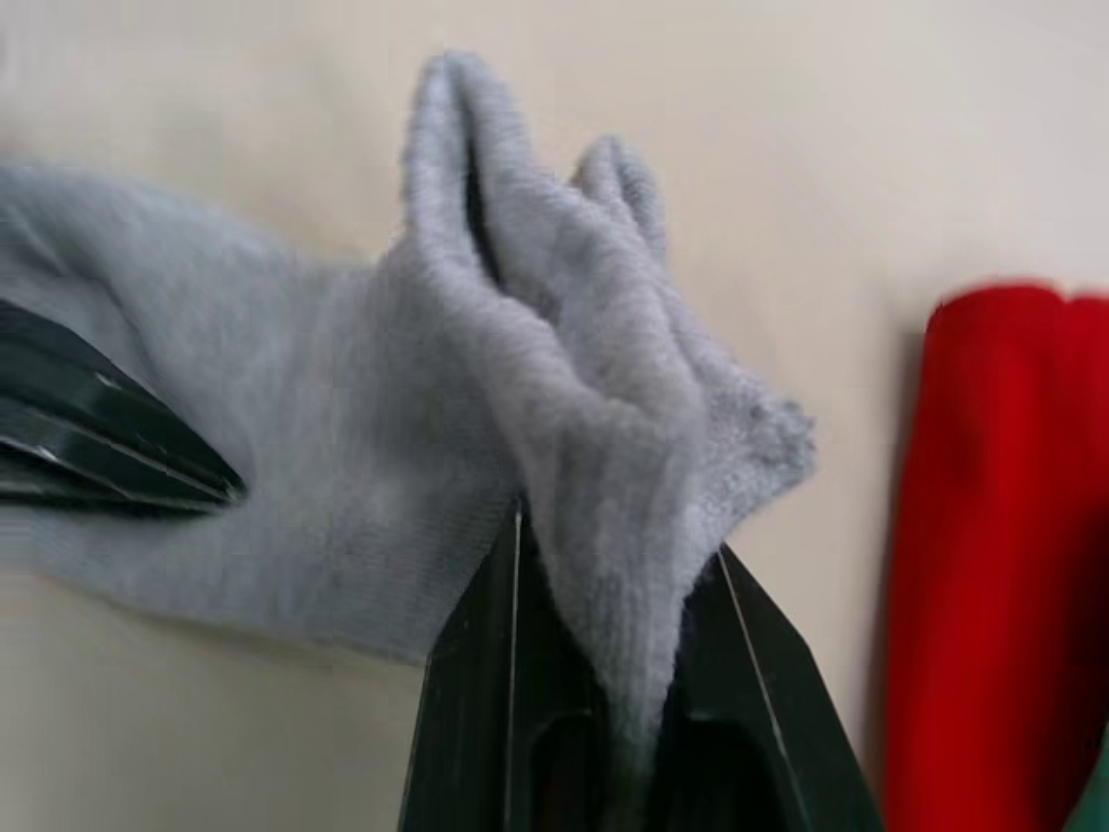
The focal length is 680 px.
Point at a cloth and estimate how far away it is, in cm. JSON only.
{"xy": [517, 351], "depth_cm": 7.2}
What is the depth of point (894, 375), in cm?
17.0
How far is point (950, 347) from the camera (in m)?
0.161
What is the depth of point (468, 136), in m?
0.097
